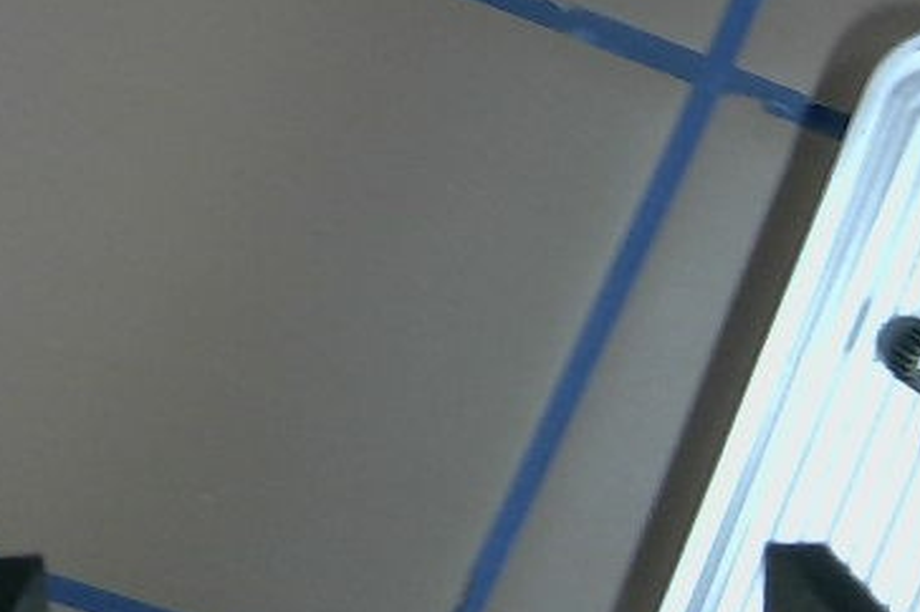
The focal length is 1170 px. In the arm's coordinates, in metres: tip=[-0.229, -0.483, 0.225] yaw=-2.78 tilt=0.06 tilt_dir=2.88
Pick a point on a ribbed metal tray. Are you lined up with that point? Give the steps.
Ribbed metal tray: pixel (812, 459)
Going straight down, the gripper lands at: (320, 242)
Error right in the picture: about 0.165 m
Error up in the picture: about -0.079 m
Picture right, in the arm's axes = (cos(yaw), sin(yaw)) = (cos(-2.78), sin(-2.78)) = (-0.935, -0.354)
Picture up, in the arm's axes = (-sin(yaw), cos(yaw)) = (0.354, -0.935)
Move = error right * picture right + error up * picture up = 0.165 * (-0.935, -0.354) + (-0.079) * (0.354, -0.935) = (-0.182, 0.015) m
Target = tip + move = (-0.229, -0.483) + (-0.182, 0.015) = (-0.411, -0.468) m
Distance to move = sqrt((-0.182)^2 + 0.015^2) = 0.183 m
Lined up (within 0.02 m)? 0.183 >= 0.02, so no
